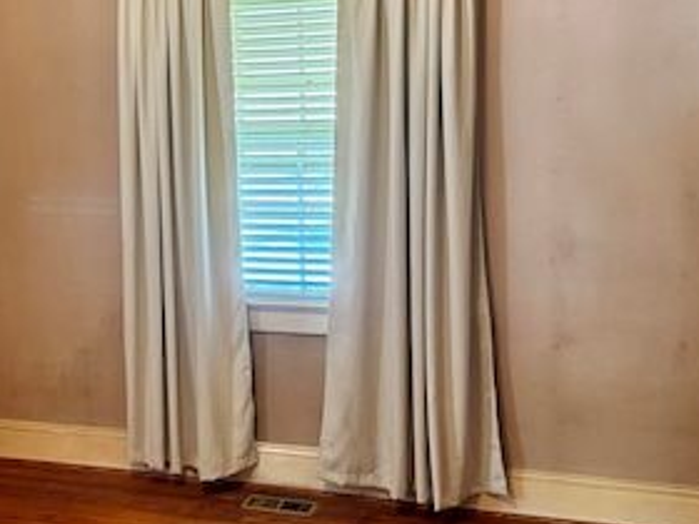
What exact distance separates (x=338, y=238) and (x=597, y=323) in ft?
3.15

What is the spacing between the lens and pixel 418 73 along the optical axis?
142 inches

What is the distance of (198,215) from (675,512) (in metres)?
2.02

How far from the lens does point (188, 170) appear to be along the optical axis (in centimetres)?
388

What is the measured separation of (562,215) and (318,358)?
1071 millimetres

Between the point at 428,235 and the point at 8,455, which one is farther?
the point at 8,455

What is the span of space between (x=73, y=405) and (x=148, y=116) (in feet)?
4.41

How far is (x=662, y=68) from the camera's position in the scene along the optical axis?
358cm

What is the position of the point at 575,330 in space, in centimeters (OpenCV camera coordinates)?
(79, 24, 378)

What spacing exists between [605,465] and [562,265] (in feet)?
2.43

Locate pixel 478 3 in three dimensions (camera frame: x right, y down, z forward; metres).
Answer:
(0.44, -0.91, 3.63)

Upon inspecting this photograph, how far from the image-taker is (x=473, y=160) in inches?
144

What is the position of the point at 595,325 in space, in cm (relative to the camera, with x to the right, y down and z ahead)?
(85, 22, 377)

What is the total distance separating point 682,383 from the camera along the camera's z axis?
147 inches

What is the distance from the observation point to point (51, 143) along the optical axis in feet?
13.5

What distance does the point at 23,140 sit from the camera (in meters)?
4.12

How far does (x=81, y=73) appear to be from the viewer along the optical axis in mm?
4028

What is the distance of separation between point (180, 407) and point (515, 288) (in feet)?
4.56

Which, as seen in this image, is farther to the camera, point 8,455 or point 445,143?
point 8,455

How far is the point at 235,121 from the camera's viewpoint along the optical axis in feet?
12.9
